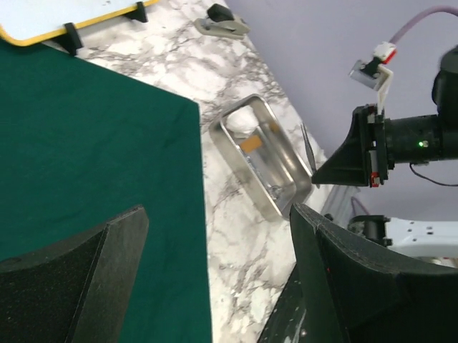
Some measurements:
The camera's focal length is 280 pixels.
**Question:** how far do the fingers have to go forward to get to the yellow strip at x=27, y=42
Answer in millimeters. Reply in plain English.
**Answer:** Something like 251 millimeters.

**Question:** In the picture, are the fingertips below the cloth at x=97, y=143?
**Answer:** Yes.

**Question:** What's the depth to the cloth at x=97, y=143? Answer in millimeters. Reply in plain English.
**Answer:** That's 367 millimeters.

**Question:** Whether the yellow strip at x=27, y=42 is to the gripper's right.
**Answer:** No

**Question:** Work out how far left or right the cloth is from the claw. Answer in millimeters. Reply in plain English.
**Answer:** For the cloth: 167 millimeters to the left.

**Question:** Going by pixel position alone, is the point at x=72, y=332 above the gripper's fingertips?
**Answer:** No.

